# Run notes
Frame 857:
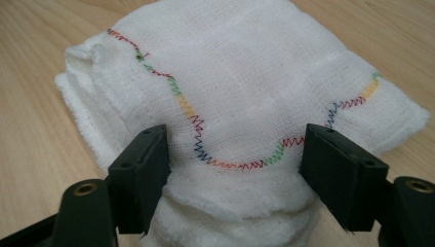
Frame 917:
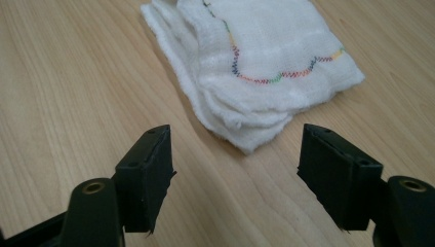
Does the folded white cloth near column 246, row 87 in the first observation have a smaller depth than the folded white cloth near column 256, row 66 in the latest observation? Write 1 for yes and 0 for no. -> 1
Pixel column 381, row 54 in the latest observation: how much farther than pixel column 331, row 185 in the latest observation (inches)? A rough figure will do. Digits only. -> 6
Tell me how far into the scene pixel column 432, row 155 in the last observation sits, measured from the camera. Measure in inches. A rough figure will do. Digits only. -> 7
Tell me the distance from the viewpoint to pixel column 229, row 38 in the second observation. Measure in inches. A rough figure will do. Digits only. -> 6
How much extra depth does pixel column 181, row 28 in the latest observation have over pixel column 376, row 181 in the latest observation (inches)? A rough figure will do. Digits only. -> 4
